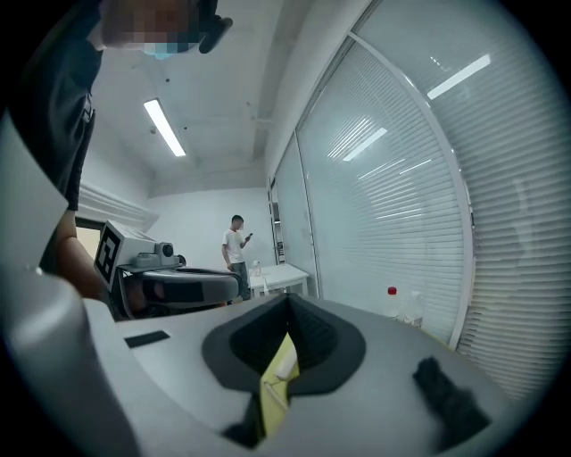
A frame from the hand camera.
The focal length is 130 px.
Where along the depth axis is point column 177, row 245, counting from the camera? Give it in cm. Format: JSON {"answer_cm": 260.9}
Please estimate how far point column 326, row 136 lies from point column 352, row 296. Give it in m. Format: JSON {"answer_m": 1.212}
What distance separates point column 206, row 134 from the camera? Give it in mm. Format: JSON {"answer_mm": 2250}
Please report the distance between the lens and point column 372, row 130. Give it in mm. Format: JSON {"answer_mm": 538}
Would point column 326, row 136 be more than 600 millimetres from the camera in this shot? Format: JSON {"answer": true}
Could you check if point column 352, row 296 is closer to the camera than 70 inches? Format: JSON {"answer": true}
